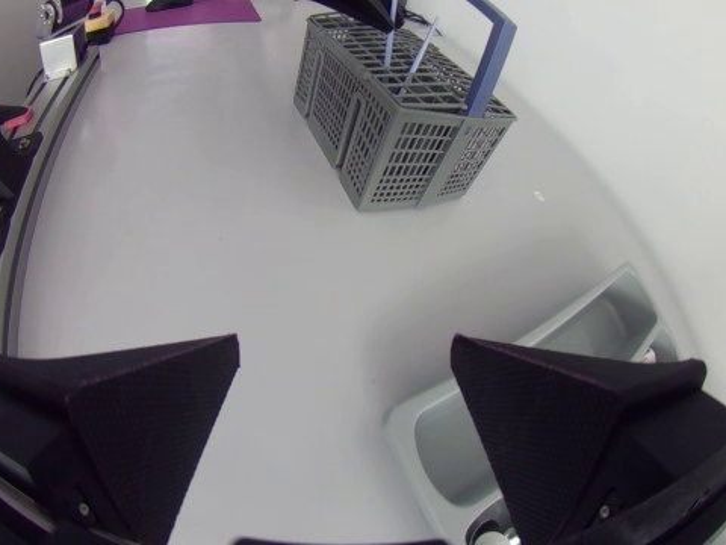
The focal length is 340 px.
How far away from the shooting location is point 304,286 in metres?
0.265

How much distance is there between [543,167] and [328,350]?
48.5 centimetres

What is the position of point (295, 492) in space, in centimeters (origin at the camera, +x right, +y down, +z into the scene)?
(-4.0, 13.9, 18.1)

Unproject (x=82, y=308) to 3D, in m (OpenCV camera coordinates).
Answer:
(-0.211, 0.030, 0.196)

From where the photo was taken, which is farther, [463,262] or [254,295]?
[463,262]

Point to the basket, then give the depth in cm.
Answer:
[401, 112], 22.7 cm

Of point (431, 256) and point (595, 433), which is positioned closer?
point (595, 433)

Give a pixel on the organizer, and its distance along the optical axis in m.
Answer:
(448, 442), 0.222 m

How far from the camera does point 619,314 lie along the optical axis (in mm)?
342

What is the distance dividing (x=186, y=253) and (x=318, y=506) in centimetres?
21.0

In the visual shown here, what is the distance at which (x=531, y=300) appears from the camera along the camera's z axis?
0.325m

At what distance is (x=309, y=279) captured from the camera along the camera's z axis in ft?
0.883

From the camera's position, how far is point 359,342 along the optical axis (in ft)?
0.823

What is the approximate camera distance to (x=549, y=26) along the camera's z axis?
21.70 inches

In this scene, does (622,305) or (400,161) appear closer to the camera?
(400,161)

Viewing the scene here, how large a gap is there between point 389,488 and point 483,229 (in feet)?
0.910

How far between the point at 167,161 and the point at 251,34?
1.370 ft

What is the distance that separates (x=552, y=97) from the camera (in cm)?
62.1

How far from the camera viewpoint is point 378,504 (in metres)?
0.189
